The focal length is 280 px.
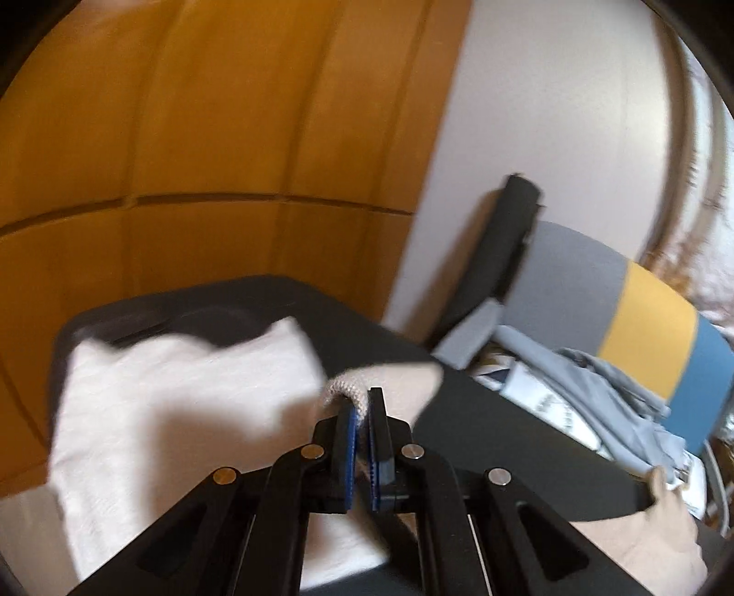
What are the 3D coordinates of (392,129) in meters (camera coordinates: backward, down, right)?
(-0.798, -0.655, 0.107)

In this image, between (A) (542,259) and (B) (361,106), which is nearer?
(B) (361,106)

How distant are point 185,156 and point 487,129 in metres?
1.143

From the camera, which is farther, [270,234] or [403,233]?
[403,233]

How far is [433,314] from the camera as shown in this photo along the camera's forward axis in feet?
4.268

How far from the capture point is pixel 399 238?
119.8cm

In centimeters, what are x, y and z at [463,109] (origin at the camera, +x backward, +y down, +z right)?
(-94.2, -94.7, 45.7)

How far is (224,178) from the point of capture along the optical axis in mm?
487

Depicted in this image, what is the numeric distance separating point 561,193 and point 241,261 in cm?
115.5

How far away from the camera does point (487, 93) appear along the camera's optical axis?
2.790 ft

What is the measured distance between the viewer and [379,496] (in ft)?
0.208

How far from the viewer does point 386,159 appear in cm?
86.0

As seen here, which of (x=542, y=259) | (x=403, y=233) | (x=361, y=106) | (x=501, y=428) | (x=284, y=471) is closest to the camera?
(x=284, y=471)

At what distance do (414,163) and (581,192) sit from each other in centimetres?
69.7

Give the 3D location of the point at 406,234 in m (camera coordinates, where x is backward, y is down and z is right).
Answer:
(-1.229, -0.395, 0.207)

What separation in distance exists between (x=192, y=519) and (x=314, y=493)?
3.3 centimetres

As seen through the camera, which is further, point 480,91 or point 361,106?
point 480,91

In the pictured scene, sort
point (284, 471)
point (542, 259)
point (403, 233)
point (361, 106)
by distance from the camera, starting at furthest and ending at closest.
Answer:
point (403, 233), point (542, 259), point (361, 106), point (284, 471)

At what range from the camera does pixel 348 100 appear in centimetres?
60.1

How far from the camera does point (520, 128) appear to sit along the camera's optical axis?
2.725 feet

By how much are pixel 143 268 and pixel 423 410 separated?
0.562 meters

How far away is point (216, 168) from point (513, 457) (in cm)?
69.1

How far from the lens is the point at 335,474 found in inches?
2.70
